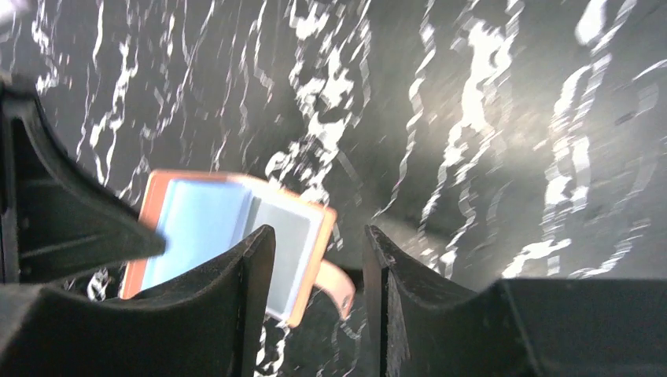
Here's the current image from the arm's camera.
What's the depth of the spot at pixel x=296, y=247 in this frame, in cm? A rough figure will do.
about 27 cm
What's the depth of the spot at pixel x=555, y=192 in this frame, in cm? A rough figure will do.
about 21 cm
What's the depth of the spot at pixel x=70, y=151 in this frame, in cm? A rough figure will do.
about 37 cm
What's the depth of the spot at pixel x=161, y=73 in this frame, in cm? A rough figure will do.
about 31 cm
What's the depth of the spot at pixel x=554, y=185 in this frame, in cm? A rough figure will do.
about 21 cm
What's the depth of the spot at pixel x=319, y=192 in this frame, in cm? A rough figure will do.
about 27 cm
